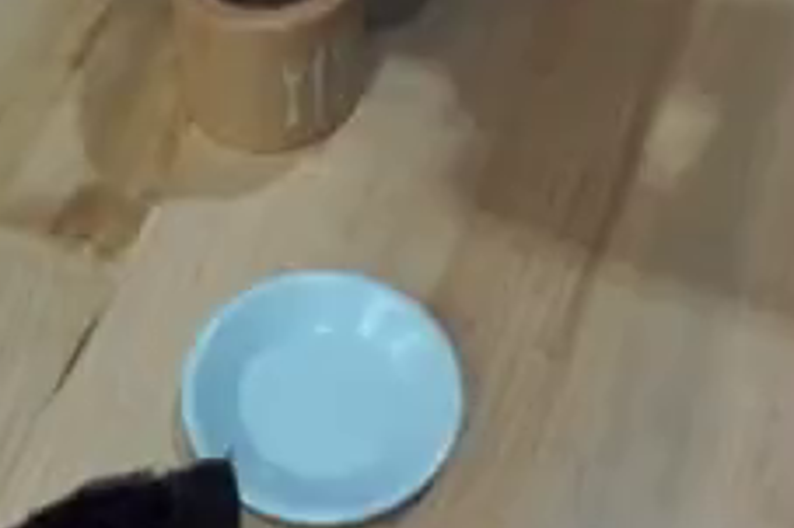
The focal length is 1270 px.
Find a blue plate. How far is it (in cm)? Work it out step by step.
Position in the image: (323, 396)
Opposite edges: (180, 398), (463, 398)
Size in the image = 463 - 180 = 283 px
Real size: about 7.9 cm
Depth = focal length * real size / size in the image = 1270 * 7.9 / 283 = 35.5 cm
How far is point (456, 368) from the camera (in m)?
0.358
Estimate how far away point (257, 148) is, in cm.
40.6
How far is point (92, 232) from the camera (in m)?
0.396
